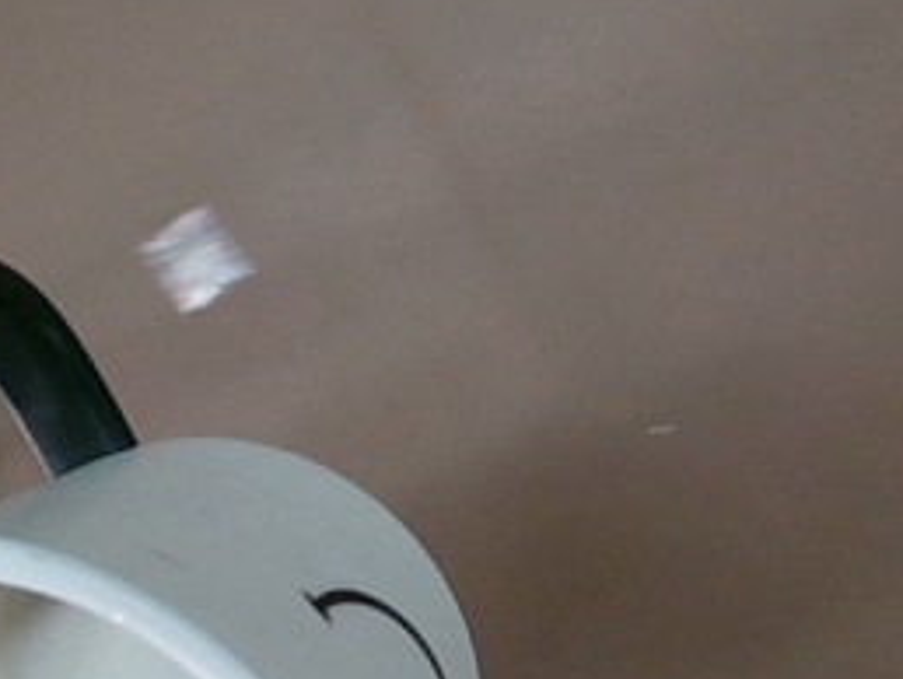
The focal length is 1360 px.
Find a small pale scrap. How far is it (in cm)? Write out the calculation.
Pixel: (197, 260)
Edges: (168, 224), (223, 296)
Apparent size = √((223 - 168)² + (296 - 224)²) = 91 px
Real size ≈ 3.2 cm
Distance from the camera = focal length × real size / apparent size = 1360 × 3.2 / 91 = 47.8 cm
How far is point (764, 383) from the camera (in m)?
0.47
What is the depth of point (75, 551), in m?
0.14
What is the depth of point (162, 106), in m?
0.47
